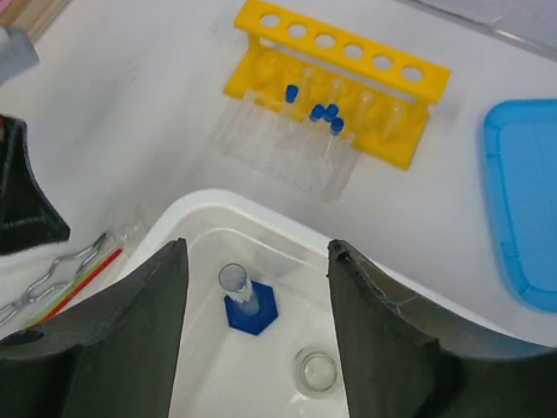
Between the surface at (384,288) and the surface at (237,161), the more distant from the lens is the surface at (237,161).
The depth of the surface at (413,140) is 52 centimeters.
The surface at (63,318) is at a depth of 8 centimeters.
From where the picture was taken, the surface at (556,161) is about 52 centimeters away.
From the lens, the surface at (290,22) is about 49 centimeters away.
